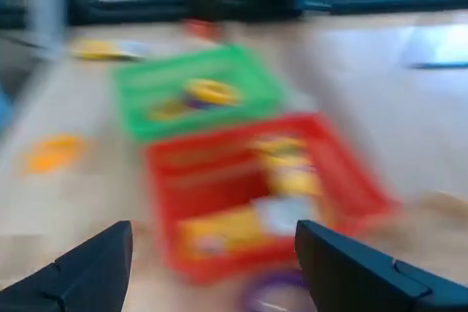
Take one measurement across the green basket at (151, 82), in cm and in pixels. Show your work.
Physical size ≈ 15.2 cm
Edge pixels: (119, 107), (272, 76)
Size in pixels = √((272 - 119)² + (107 - 76)²) = 156 px
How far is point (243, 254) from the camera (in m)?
0.205
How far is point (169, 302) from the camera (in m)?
0.230
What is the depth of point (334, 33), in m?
0.484
